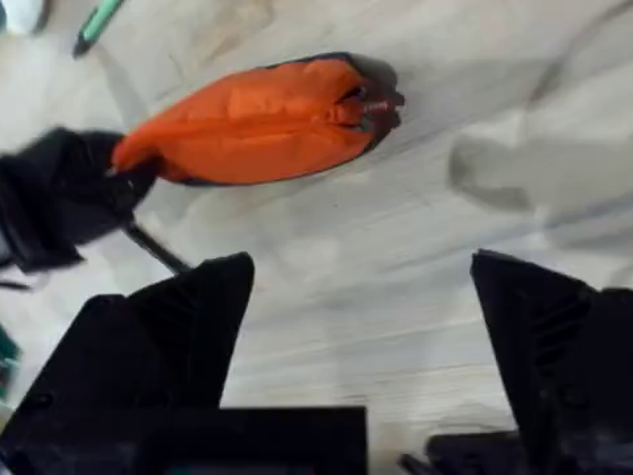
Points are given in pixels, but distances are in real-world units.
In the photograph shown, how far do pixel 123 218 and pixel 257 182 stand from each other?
116 millimetres

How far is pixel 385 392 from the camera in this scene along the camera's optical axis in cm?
43.9

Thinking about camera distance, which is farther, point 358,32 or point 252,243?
point 252,243

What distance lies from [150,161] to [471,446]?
35.6 cm

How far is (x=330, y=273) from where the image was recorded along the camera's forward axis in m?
0.435

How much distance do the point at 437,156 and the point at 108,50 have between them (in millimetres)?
362

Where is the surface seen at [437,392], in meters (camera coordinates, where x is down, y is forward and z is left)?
(0.134, 0.410, -0.104)

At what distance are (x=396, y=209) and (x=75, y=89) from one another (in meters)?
0.394

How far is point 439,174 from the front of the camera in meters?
0.355

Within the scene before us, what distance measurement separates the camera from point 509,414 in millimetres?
379

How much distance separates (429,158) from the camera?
14.04 inches

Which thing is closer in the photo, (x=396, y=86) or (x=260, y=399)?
(x=396, y=86)

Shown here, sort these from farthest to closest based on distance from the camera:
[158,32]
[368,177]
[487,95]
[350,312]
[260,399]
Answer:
[260,399]
[158,32]
[350,312]
[368,177]
[487,95]

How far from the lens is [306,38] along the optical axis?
38.5 centimetres

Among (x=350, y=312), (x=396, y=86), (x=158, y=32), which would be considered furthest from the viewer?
(x=158, y=32)

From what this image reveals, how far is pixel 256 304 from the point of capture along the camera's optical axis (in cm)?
49.5

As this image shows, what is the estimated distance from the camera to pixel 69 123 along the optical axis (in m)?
0.574

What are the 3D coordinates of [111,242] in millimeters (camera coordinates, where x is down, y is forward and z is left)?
(5, 593, 240)

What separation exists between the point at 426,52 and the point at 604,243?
180 millimetres

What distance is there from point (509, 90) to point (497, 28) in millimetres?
41

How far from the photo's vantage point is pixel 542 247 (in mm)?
328

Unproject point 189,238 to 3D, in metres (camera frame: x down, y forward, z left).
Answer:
(0.000, 0.520, 0.132)

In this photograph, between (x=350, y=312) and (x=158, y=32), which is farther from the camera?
(x=158, y=32)
